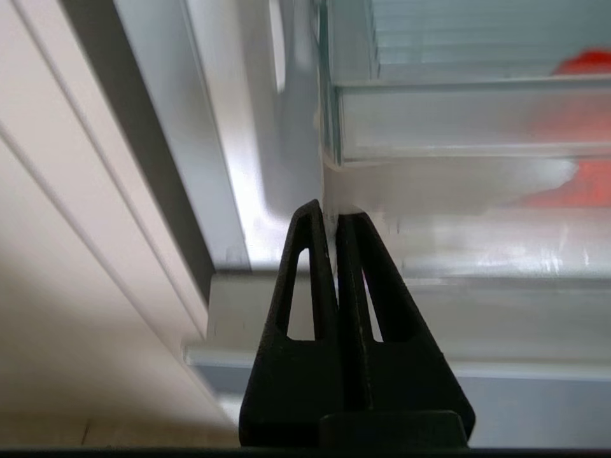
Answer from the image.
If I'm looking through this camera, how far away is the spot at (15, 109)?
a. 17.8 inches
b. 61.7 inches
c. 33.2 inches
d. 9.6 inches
d
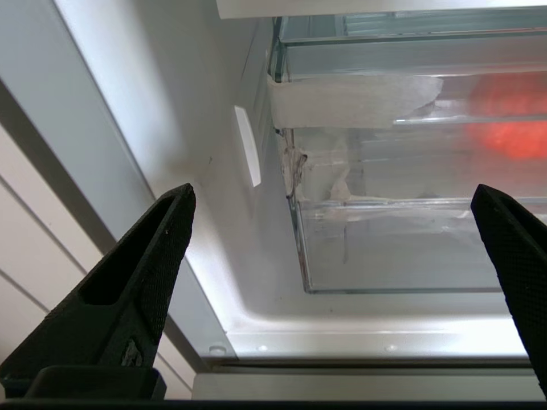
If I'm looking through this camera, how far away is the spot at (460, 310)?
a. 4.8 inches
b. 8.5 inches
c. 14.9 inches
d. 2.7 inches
b
